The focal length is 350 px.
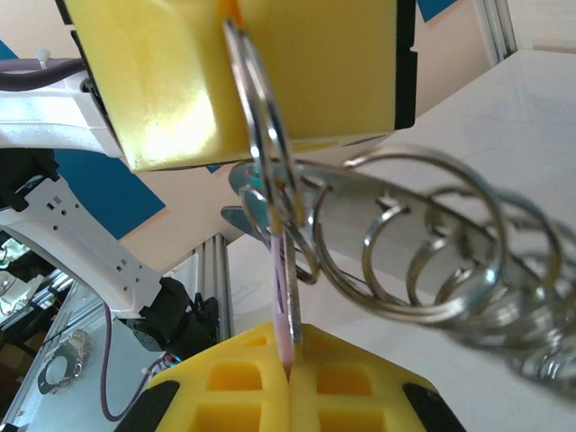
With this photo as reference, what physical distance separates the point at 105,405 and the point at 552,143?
0.781m

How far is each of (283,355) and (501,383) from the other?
12.91 inches

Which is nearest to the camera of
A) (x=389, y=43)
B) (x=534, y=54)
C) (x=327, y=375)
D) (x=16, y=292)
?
(x=389, y=43)

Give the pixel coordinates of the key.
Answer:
(283,301)

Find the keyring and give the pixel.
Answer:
(263, 154)

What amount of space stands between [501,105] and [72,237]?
0.662 metres

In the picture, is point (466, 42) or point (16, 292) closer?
point (466, 42)

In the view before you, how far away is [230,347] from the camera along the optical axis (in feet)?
0.252

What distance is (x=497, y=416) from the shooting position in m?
0.296

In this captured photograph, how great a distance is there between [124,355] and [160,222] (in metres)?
0.279

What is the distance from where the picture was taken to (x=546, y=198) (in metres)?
0.416

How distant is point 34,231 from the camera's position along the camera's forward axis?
0.359 meters

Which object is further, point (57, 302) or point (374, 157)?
point (57, 302)

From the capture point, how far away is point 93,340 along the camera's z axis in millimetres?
788

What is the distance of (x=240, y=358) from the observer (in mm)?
72

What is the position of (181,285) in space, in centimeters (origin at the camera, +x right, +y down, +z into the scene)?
(-15.5, 10.3, 52.3)

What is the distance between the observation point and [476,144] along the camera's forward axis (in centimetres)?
55.4

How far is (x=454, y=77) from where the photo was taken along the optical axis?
0.750m

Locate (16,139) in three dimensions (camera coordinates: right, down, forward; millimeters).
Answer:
(-209, -60, 272)
